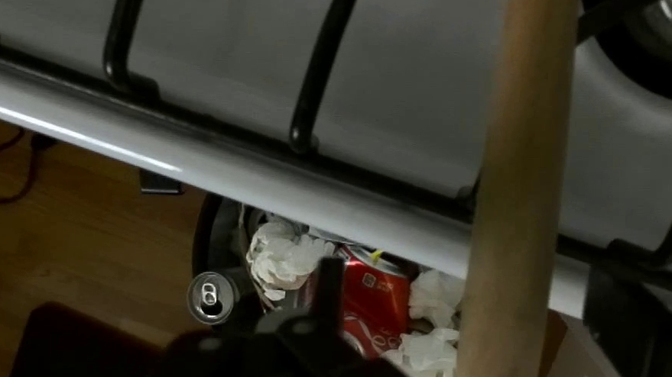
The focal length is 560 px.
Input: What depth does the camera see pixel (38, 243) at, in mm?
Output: 1309 mm.
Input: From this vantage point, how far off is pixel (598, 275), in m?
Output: 0.150 m.
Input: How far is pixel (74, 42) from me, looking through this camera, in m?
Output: 0.212 m.
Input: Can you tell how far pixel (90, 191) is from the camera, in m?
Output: 1.273 m.
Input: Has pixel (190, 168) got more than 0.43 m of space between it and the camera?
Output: No.
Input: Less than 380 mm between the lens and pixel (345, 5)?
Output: Yes.
